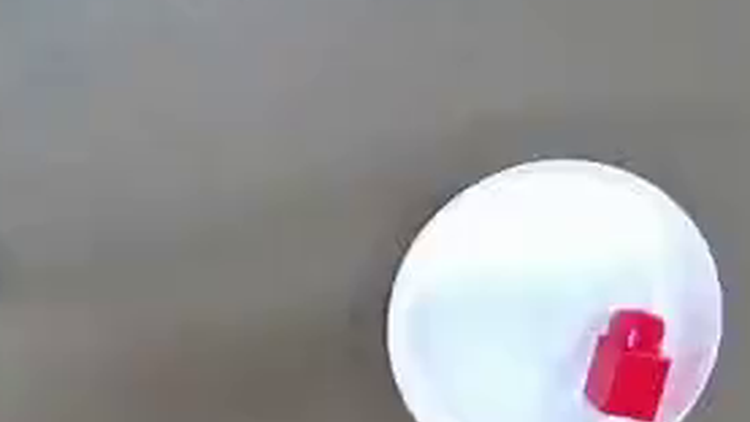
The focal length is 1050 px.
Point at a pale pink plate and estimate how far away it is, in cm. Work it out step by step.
Position in the image: (491, 325)
Endpoints: (388, 323), (721, 323)
Size in pixels = 721 − 388 = 333 px
Real size ≈ 18.6 cm
Distance from the camera = focal length × real size ÷ size in pixels = 1050 × 18.6 ÷ 333 = 58.6 cm
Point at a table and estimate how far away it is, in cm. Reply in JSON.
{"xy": [169, 55], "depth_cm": 56.4}
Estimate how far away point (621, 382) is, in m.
0.566
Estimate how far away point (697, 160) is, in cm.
57.6
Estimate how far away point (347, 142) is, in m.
0.573
